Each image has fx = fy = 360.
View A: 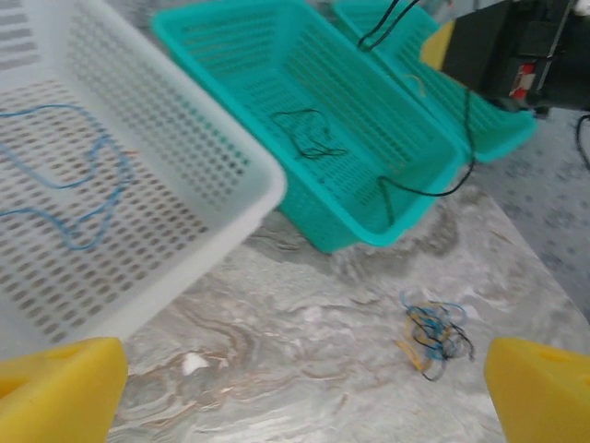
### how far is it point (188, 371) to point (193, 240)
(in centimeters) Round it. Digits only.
13

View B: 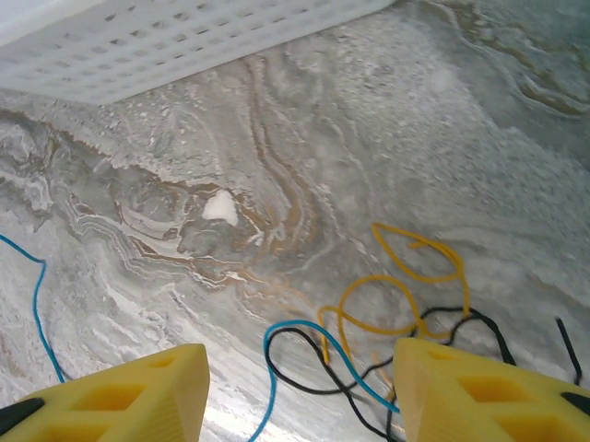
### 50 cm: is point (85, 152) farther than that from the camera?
no

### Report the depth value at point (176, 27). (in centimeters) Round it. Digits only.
15

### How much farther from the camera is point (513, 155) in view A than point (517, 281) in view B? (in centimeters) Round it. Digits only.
53

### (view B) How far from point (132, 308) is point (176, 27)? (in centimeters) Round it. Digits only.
15

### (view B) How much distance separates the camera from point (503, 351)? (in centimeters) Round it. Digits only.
15

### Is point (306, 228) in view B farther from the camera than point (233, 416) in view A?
no

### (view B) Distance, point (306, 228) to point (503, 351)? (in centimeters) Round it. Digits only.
10

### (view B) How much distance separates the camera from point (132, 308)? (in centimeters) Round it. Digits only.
20

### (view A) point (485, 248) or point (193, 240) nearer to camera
point (193, 240)

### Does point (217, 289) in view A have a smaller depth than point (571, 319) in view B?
no

